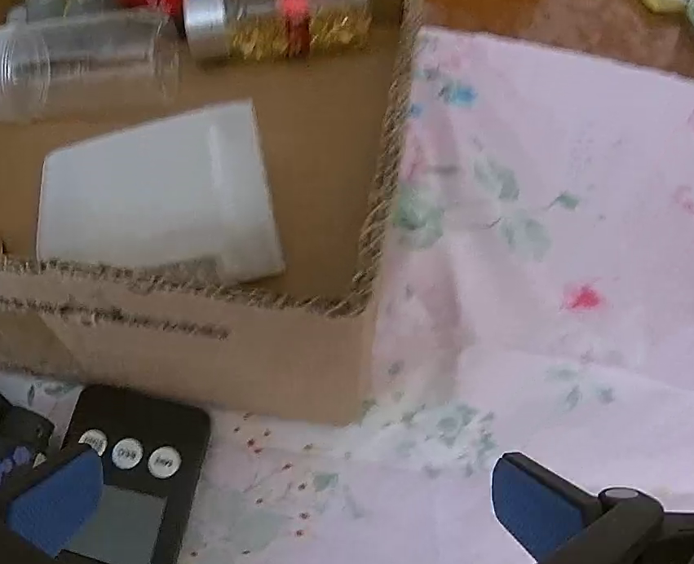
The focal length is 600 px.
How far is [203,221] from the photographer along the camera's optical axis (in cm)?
18.6

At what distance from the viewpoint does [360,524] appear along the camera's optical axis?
0.188 meters

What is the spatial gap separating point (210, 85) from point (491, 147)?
0.143 metres

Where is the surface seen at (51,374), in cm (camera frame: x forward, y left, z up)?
(20.4, 10.9, -3.4)

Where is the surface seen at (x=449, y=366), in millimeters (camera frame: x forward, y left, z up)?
(221, -38, -31)

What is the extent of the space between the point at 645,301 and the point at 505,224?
71 mm

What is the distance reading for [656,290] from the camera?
0.799 feet

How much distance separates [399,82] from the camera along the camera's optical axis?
0.196 meters

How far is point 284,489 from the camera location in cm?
19.4

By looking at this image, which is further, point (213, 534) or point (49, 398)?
point (49, 398)

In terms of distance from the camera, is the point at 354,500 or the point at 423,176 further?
the point at 423,176

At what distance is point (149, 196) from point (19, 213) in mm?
94

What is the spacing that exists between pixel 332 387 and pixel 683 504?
0.465 ft

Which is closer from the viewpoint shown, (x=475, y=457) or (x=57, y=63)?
(x=475, y=457)

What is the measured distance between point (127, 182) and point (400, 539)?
15.0 centimetres

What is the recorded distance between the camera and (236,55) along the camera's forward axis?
11.52 inches

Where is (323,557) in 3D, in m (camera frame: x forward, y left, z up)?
(0.182, 0.007, -0.088)

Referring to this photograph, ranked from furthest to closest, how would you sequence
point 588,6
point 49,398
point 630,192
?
1. point 588,6
2. point 630,192
3. point 49,398

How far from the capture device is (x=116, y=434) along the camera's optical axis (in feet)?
0.632

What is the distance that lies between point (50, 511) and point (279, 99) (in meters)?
0.230

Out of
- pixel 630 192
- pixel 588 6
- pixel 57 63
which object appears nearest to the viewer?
pixel 57 63

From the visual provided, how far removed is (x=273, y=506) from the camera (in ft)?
0.625

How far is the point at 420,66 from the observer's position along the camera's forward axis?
322 millimetres
